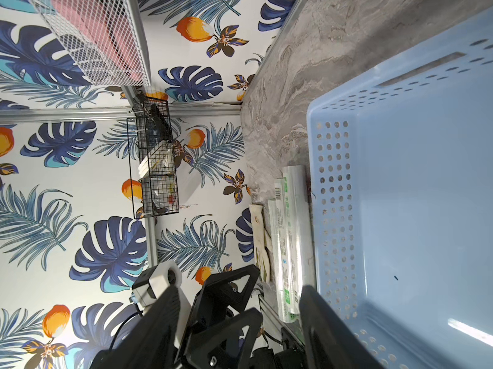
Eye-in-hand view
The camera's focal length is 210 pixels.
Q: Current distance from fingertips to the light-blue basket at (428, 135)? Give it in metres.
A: 0.260
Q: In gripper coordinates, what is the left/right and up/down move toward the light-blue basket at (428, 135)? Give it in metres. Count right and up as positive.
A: (0.201, 0.029)
